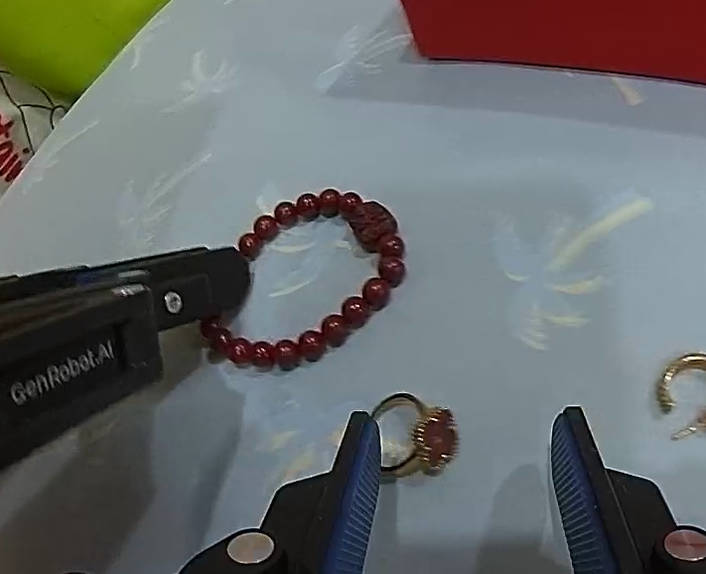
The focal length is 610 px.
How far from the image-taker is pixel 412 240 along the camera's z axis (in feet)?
0.584

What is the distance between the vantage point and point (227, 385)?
0.570 ft

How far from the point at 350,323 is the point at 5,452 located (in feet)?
0.335

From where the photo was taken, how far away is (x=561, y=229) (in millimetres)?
161

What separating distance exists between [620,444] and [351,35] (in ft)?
0.666

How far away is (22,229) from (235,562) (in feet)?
0.812

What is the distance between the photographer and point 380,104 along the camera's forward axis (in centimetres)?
21.8

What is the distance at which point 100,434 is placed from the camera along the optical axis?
182mm

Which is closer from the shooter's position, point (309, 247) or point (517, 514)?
point (517, 514)

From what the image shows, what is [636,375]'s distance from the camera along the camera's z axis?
0.132m

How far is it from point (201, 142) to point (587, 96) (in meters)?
0.153

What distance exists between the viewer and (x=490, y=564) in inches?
4.79

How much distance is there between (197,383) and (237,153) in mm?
96

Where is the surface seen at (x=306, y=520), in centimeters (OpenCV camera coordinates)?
(-0.8, 3.6, 9.0)

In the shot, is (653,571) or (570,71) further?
(570,71)

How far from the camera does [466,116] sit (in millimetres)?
198

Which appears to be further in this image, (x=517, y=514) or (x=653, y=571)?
(x=517, y=514)

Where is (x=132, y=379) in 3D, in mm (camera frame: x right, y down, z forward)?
(-44, 18, 114)

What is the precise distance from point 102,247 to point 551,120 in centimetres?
17.4

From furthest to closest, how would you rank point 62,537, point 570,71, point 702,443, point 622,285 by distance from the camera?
point 570,71
point 62,537
point 622,285
point 702,443

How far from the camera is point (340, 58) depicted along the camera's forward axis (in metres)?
0.245

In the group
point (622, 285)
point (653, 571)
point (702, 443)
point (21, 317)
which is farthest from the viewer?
point (622, 285)

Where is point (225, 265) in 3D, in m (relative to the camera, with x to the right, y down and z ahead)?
(-0.037, -0.006, 0.174)
